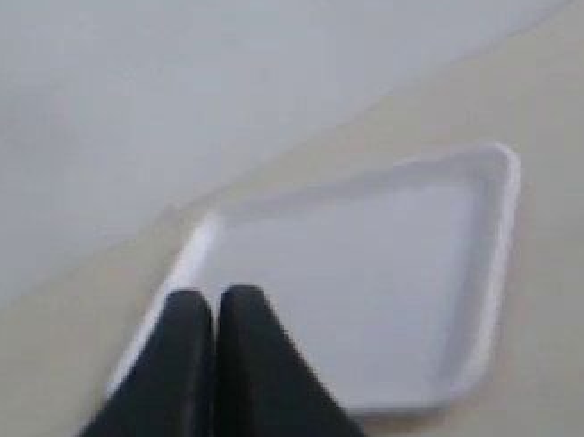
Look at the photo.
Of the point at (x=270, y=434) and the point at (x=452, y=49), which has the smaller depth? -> The point at (x=270, y=434) is nearer.
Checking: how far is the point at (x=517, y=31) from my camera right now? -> Close to 68 centimetres.
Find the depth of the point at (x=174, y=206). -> 75 centimetres.
